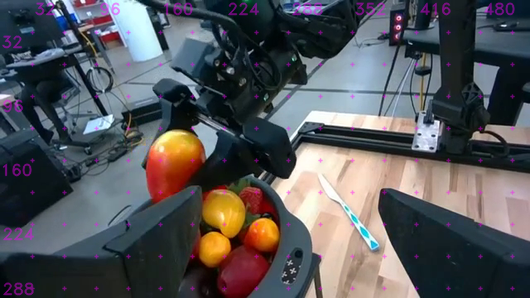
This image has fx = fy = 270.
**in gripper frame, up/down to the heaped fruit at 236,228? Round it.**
In the gripper frame, the heaped fruit at 236,228's up/down displacement from the approach line is 10 cm down.

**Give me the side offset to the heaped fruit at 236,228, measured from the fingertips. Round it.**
The TCP must translate sideways to align with the heaped fruit at 236,228, by 4 cm to the left.

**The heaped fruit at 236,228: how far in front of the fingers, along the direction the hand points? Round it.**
The along-axis distance from the fingertips to the heaped fruit at 236,228 works out to 12 cm.

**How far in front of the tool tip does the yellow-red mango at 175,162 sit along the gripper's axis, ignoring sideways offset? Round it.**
In the gripper's forward direction, the gap from the tips to the yellow-red mango at 175,162 measures 13 cm.

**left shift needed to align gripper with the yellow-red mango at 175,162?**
yes

